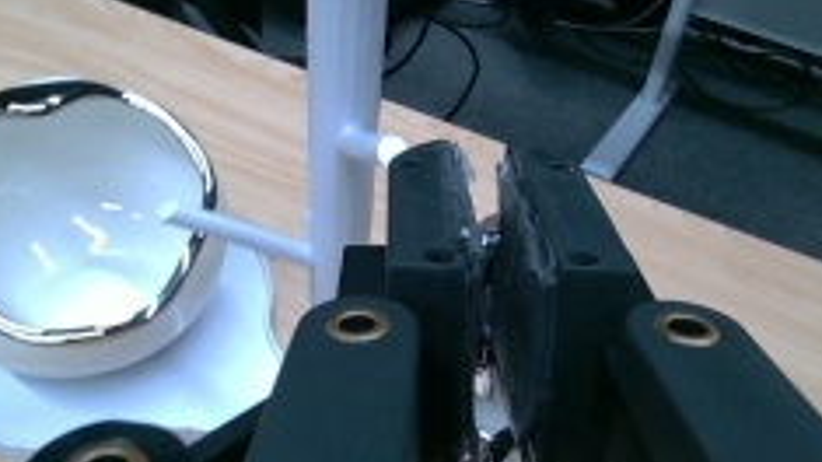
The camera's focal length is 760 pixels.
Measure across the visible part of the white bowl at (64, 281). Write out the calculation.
Physical span ≈ 12.5 cm
Edges: (62, 82), (62, 376)
Span in pixels = 376 - 82 = 294 px
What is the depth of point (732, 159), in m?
1.593
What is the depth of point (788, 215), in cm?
146.7
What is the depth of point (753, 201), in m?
1.490
